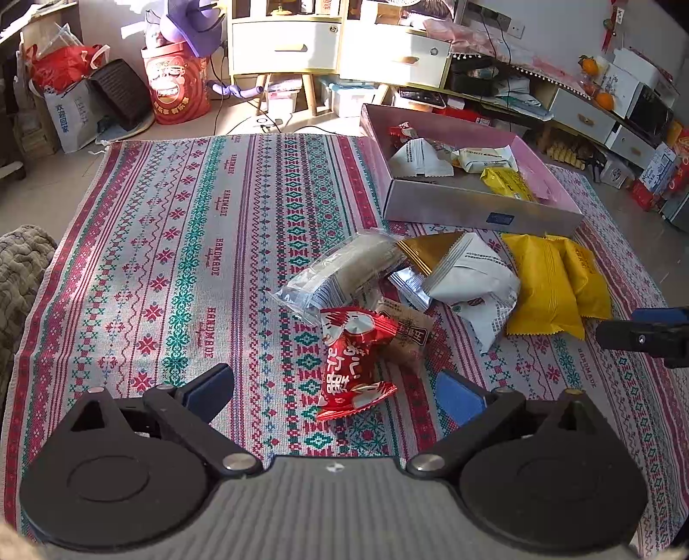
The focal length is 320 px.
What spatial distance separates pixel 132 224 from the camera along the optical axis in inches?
10.41

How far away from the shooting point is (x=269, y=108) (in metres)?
1.07

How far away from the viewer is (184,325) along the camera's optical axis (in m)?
0.21

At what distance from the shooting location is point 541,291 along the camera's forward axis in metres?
0.22

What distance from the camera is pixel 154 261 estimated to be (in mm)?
246

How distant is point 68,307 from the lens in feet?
0.67

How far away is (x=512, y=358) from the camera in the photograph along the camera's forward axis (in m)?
0.22

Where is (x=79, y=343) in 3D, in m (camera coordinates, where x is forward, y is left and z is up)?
(0.190, 0.200, -0.038)

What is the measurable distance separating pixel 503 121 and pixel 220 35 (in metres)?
1.21

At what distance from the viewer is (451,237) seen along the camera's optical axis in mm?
268

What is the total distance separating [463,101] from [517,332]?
1.22 meters

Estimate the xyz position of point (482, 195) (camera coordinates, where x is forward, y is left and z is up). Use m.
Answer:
(0.272, -0.140, 0.095)

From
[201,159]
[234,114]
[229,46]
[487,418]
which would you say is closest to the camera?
[487,418]

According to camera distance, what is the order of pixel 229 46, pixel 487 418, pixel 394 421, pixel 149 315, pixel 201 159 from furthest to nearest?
pixel 229 46
pixel 201 159
pixel 149 315
pixel 394 421
pixel 487 418

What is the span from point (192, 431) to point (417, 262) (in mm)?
207

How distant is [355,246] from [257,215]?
10.4 centimetres

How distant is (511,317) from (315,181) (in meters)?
0.24

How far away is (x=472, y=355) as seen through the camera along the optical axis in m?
0.22

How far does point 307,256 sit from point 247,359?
0.335ft

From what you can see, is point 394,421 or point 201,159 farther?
point 201,159

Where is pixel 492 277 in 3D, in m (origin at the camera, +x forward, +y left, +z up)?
(0.205, -0.110, 0.012)

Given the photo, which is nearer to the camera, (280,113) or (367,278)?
(367,278)

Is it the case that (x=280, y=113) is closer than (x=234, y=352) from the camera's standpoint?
No
